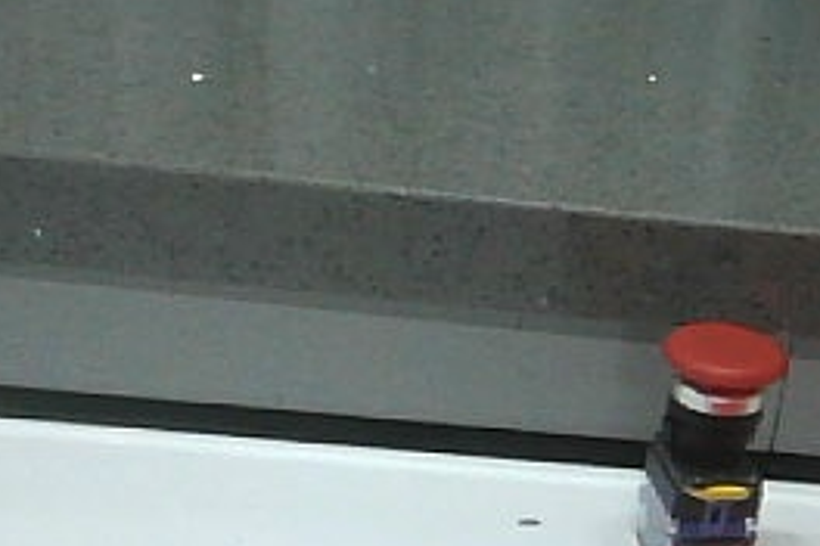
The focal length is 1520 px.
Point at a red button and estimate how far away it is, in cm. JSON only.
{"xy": [719, 355], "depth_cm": 46.1}
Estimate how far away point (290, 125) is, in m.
0.56
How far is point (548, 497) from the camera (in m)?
0.53
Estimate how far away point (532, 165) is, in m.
0.54
